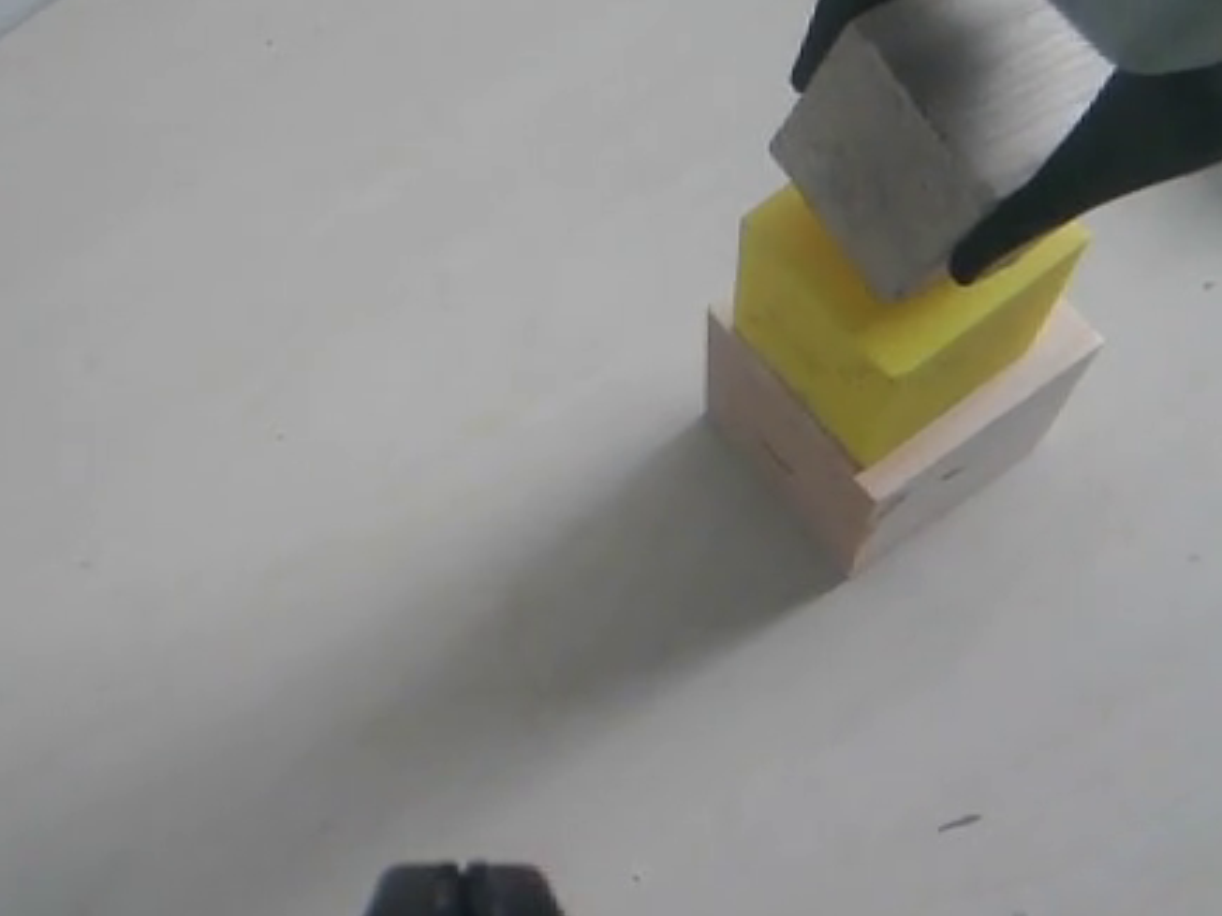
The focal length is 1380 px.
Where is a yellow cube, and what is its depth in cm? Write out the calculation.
Location: (875, 366)
Edge pixels: (736, 314), (1023, 352)
Size in the image = sqrt((1023 - 736)**2 + (352 - 314)**2) = 290 px
Actual size ~ 7.8 cm
Depth = focal length * actual size / size in the image = 1380 * 7.8 / 290 = 37.1 cm
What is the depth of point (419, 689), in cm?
48.2
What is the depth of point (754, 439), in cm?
46.1
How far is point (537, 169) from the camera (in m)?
0.528
